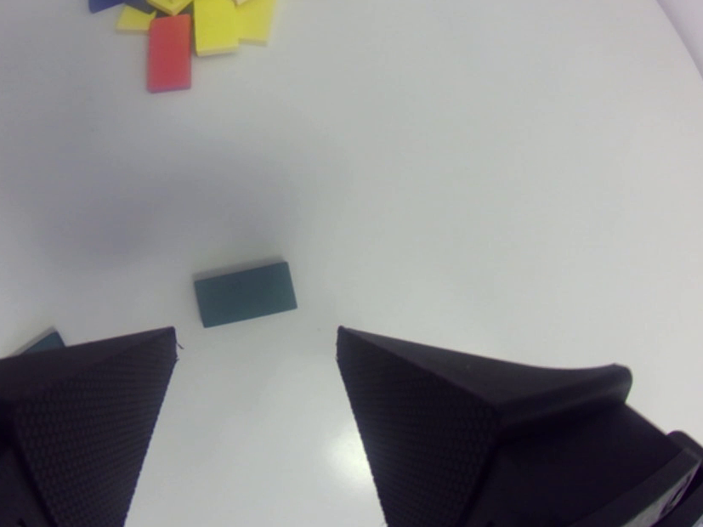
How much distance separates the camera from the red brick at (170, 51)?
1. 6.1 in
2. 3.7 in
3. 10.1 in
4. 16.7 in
1.
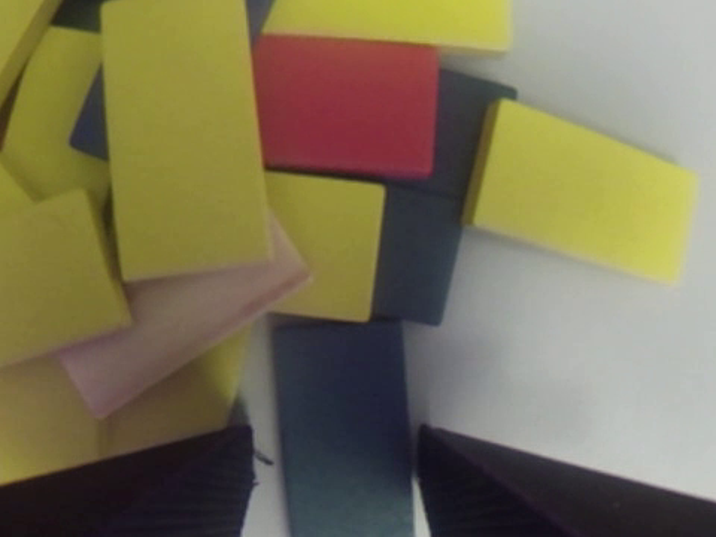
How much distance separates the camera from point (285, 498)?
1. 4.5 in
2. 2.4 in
1.
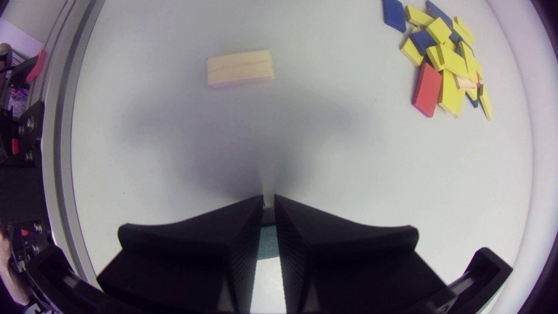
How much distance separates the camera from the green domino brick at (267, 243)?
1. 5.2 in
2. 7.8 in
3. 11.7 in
1.
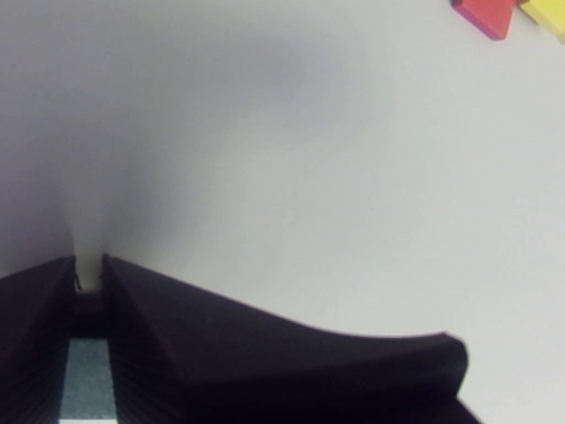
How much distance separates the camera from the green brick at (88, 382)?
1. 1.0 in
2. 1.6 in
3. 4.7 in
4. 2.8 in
3.
